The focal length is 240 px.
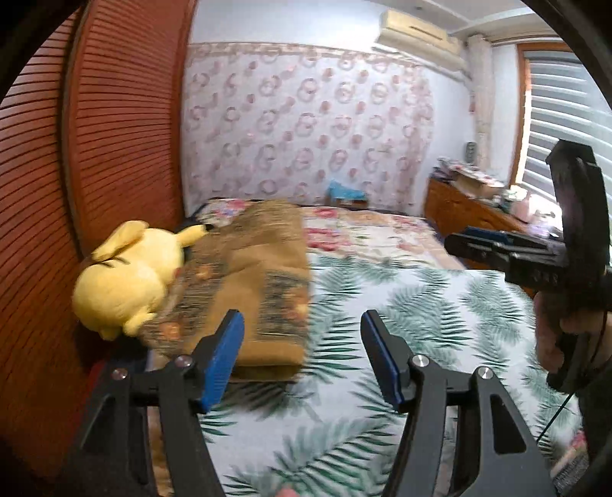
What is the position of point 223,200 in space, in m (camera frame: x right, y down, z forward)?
(-0.487, -0.322, 1.342)

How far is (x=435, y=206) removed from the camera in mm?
2013

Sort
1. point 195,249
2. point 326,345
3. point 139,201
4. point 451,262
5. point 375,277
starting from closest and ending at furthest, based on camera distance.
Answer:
point 326,345 → point 195,249 → point 375,277 → point 139,201 → point 451,262

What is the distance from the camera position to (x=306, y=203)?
2129mm

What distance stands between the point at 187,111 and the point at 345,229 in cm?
170.4

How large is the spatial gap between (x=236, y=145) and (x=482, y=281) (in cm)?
197.6

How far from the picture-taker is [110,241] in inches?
18.33

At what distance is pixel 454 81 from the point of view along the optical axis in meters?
1.519

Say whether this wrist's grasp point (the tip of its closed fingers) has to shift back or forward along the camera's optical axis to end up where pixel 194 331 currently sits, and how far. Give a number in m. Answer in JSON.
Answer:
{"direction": "forward", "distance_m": 0.081}

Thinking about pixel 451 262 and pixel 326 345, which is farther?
pixel 451 262

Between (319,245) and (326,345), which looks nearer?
(326,345)

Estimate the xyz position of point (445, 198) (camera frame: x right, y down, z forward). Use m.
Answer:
(1.302, -0.509, 1.833)

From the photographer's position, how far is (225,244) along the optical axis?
1.156 feet

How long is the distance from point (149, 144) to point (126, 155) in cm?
17.1

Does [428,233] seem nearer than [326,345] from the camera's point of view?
No

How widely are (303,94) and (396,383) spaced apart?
2097 mm

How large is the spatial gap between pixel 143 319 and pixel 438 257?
1.264 meters

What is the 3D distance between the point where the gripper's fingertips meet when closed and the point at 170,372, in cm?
8.0

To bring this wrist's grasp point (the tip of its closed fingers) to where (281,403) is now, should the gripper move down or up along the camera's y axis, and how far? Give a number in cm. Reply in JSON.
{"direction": "down", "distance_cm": 11.8}

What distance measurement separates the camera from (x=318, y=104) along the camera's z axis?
5.578ft

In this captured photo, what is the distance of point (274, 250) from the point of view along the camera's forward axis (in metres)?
0.316

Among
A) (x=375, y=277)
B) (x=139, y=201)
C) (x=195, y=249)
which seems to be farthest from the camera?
(x=139, y=201)

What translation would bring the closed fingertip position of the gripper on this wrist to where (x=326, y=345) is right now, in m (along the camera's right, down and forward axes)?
(0.029, 0.080, 0.148)

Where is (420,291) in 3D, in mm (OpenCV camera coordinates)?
(213, 67, 386)

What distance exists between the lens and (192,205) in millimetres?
2038

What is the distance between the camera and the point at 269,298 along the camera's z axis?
0.242 meters

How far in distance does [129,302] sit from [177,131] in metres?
0.912
